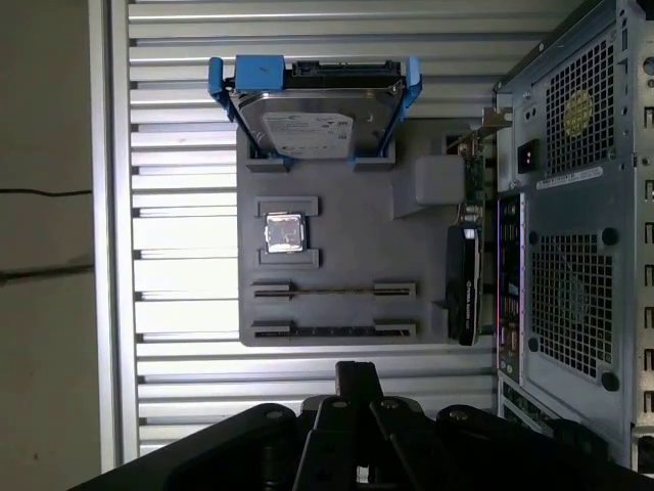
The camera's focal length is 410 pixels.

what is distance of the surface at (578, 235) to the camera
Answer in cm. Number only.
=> 25.3
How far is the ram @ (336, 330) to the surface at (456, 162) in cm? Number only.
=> 19.6
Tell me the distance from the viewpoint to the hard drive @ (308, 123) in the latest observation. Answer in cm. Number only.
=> 26.8
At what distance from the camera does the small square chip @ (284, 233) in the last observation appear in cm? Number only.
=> 35.9
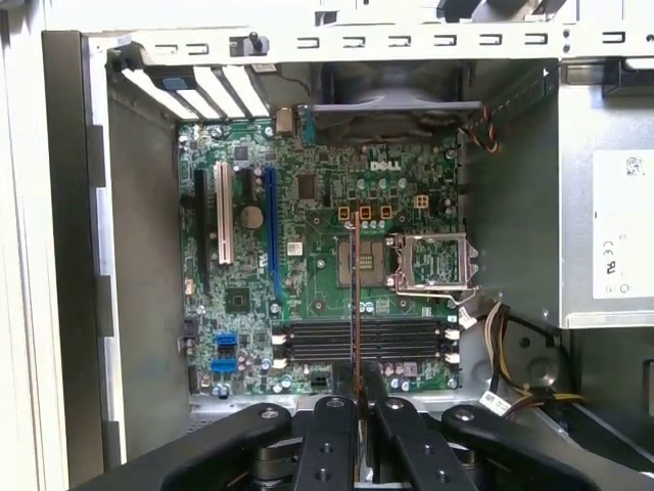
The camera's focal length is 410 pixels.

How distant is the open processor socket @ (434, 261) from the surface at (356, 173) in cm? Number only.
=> 10.3
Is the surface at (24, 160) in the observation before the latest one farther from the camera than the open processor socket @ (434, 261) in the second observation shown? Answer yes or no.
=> Yes.
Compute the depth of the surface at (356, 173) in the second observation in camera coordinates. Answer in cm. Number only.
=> 35.3
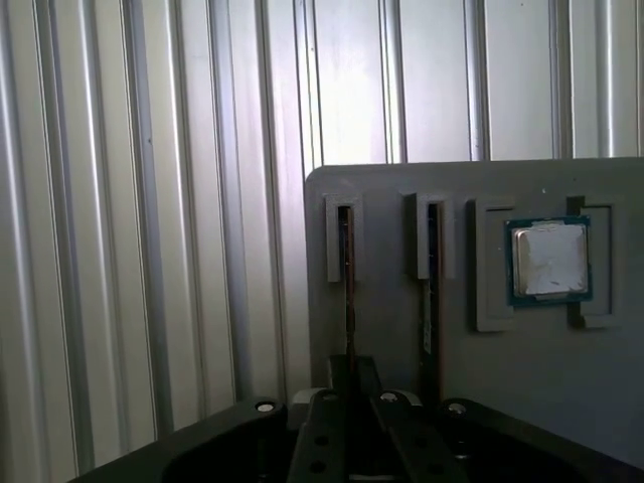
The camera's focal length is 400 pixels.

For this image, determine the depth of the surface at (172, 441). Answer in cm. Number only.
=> 8.8
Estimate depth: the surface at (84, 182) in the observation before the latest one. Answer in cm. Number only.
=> 20.0
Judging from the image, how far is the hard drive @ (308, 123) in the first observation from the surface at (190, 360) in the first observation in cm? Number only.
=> 24.8
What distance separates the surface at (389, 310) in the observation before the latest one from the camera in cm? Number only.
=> 36.0
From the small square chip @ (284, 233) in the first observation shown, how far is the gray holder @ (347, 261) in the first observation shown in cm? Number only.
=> 6.3
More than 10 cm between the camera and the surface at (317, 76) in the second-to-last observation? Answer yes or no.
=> Yes.
